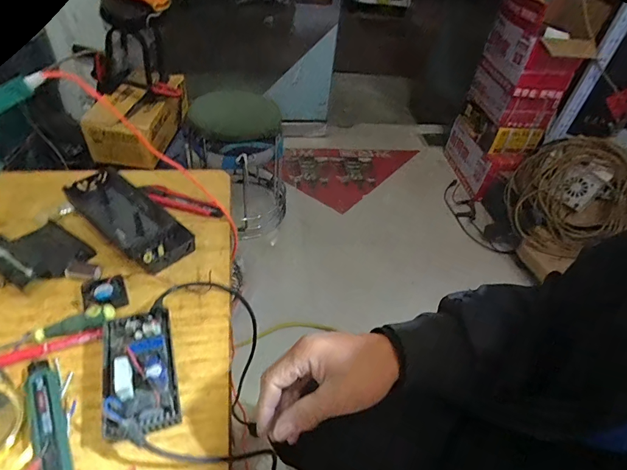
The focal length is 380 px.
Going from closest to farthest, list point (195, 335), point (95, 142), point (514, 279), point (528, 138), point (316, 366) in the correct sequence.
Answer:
point (316, 366) → point (195, 335) → point (95, 142) → point (514, 279) → point (528, 138)

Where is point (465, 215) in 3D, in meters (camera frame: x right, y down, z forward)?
(0.605, -0.078, 1.526)

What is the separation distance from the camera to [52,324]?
0.46 metres

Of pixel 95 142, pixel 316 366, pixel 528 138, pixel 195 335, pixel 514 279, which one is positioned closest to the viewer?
pixel 316 366

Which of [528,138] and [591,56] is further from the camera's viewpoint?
[528,138]

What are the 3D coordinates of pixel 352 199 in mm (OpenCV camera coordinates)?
(164, -149, 1610)

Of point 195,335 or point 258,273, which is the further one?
point 258,273

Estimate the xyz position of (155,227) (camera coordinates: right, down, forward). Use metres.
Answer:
(-0.230, -0.010, 0.560)

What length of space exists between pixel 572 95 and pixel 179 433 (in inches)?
62.88

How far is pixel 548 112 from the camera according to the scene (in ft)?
4.73

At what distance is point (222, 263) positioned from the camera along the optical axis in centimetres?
56.0

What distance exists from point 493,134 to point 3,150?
1.66m

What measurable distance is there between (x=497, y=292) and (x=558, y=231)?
45.40 inches

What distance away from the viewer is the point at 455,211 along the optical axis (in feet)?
5.12

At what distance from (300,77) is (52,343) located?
1.47 m

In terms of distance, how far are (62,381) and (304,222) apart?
1190mm

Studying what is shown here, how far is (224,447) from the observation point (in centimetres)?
38.7

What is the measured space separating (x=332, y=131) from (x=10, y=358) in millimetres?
1627

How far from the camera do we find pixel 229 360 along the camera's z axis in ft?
1.48

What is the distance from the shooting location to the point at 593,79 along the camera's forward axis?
1.30 m

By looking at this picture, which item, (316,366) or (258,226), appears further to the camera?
(258,226)

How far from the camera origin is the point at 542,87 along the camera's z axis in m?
1.31

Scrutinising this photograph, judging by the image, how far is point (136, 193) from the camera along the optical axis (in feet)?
1.95
